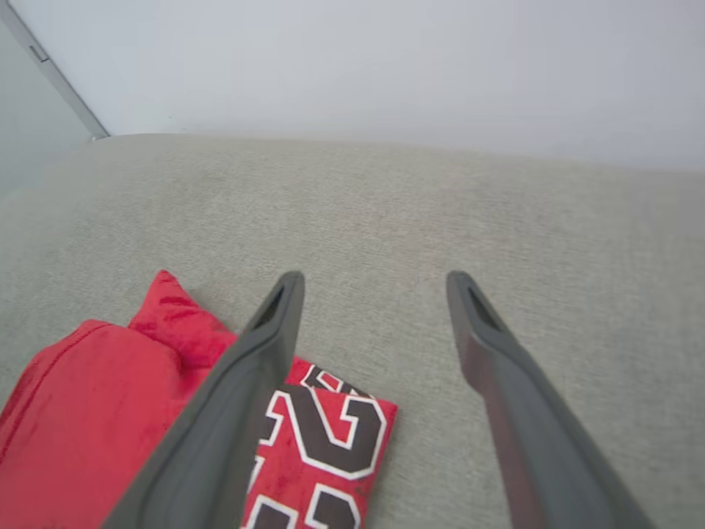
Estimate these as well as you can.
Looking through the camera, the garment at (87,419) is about 19.4 cm away.
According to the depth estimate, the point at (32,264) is 37.9 cm from the camera.
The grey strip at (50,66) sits 81.1 cm from the camera.
